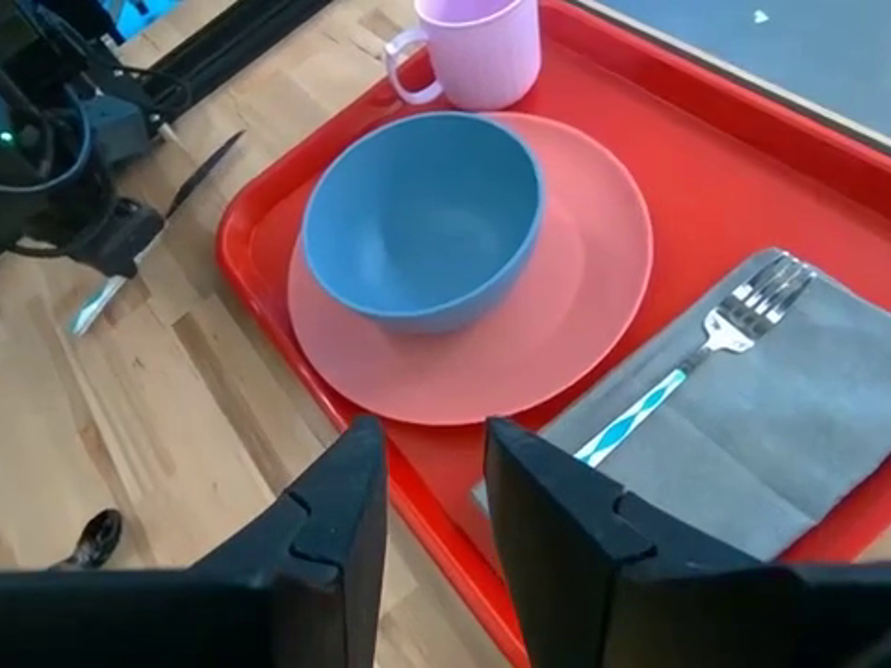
Query: Fingertips to the napkin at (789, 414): how far?
Result: 28.9 cm
Query: From the tips of the fingers, how far is it to the blue-and-white handle?
Result: 25.2 cm
Query: Would the gripper still be short of the fork at (748, 314) after advancing 55 cm in the direction it points?
Result: no
Query: How far left/right must the TCP travel to sit in line with the fork at (748, 314)?
Result: 19.7 cm right
